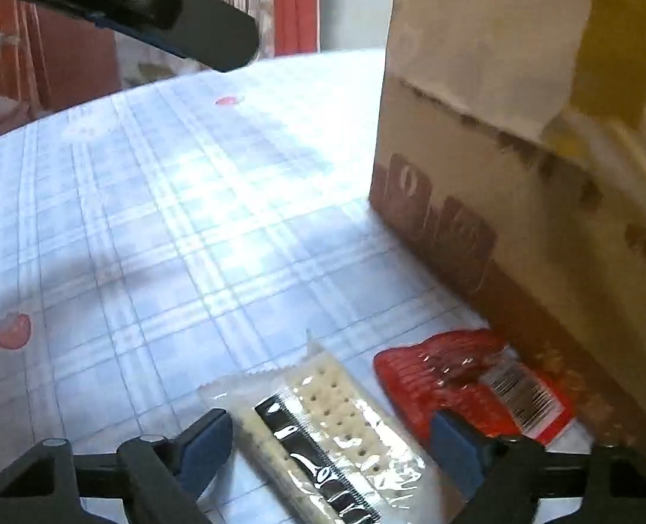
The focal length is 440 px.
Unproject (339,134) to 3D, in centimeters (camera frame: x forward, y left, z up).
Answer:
(36.3, -1.3, 10.7)

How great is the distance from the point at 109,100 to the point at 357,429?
17.50 inches

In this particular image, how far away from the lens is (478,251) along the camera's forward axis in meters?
0.200

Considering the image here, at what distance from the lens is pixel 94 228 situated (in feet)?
0.864

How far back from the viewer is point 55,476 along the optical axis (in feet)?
0.211

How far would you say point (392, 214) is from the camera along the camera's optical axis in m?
0.254

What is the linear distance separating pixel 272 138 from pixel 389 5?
2.931ft

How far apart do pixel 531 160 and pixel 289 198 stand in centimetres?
16.8

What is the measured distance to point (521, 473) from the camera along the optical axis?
7.3cm

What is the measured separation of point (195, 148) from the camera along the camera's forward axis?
1.109 ft

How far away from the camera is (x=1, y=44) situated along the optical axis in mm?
419

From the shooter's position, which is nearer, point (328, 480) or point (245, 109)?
point (328, 480)

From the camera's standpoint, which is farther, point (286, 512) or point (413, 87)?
point (413, 87)

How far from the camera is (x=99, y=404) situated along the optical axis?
6.78 inches

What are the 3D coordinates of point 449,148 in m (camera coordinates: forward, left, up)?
(0.196, -0.058, 0.053)

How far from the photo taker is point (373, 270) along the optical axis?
242 millimetres

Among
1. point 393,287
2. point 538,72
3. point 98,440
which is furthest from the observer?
point 393,287

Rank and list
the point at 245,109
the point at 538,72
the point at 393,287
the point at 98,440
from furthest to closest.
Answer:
the point at 245,109 → the point at 393,287 → the point at 98,440 → the point at 538,72

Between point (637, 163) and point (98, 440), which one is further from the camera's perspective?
point (98, 440)

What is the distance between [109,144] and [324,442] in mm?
322

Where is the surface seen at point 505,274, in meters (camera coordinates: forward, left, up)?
(0.189, -0.082, -0.004)

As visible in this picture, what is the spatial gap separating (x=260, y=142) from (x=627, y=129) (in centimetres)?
28.0

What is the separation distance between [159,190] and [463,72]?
21.5 centimetres
